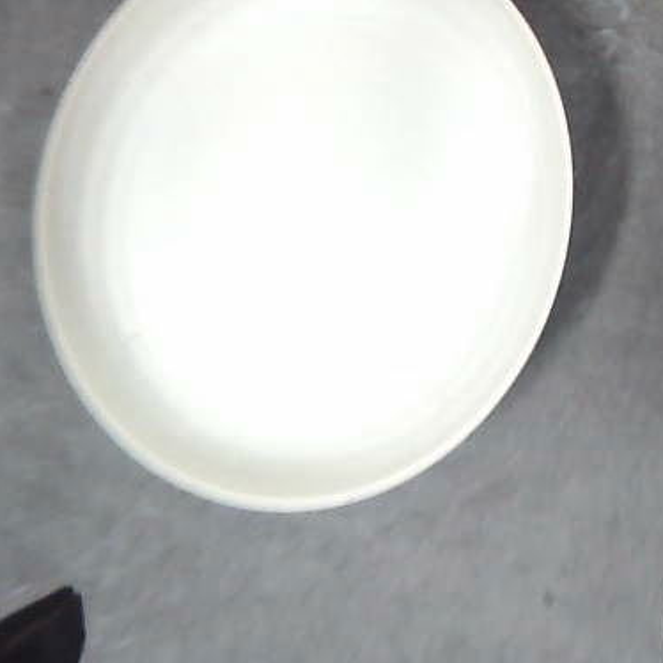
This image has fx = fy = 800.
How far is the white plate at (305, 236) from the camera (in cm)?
29.9
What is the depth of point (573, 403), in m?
0.285
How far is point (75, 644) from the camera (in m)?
0.122
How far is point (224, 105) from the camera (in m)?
0.305
